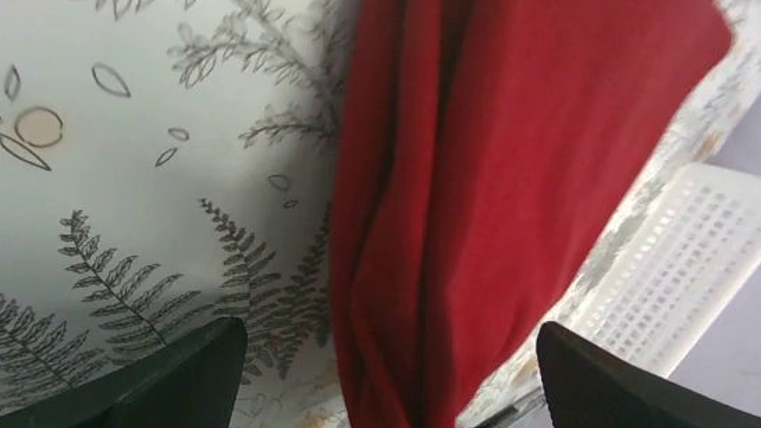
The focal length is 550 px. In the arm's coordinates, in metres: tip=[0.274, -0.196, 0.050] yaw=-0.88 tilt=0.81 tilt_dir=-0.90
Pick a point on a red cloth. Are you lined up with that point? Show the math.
Red cloth: pixel (527, 59)
Spot straight below the gripper: (386, 330)
Offset right in the image ≈ 0.066 m
Offset up in the image ≈ 0.048 m
Image right, in the arm's axes = (cos(yaw), sin(yaw)) = (cos(-0.88), sin(-0.88)) = (0.637, -0.771)
Image up, in the arm's axes = (-sin(yaw), cos(yaw)) = (0.771, 0.637)
Move = offset right × image right + offset up × image up = 0.066 × (0.637, -0.771) + 0.048 × (0.771, 0.637) = (0.079, -0.020) m
Target = tip + move = (0.274, -0.196) + (0.079, -0.020) = (0.353, -0.216) m
Length of the move = √(0.079² + (-0.020)²) = 0.081 m
Lined up (within 0.02 m)? 0.081 ≥ 0.02, so no
